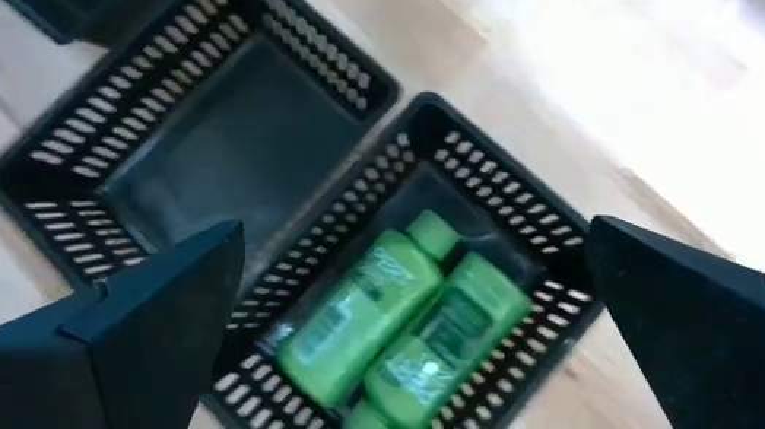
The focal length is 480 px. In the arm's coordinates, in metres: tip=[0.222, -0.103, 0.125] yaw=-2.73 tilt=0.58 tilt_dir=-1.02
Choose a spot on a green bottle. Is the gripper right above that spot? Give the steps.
Green bottle: pixel (390, 283)
Where the gripper would land: (427, 257)
Gap right in the picture ≈ -0.016 m
Gap up in the picture ≈ -0.012 m
Picture right, in the arm's axes = (cos(yaw), sin(yaw)) = (cos(-2.73), sin(-2.73)) = (-0.916, -0.400)
Picture up, in the arm's axes = (-sin(yaw), cos(yaw)) = (0.400, -0.916)
Move = gap right × picture right + gap up × picture up = -0.016 × (-0.916, -0.400) + (-0.012) × (0.400, -0.916) = (0.010, 0.017) m
Target = tip + move = (0.222, -0.103) + (0.010, 0.017) = (0.232, -0.086) m
Distance to move = √(0.010² + 0.017²) = 0.01972 m
Lined up (within 0.02 m)? 0.01972 < 0.02, so yes
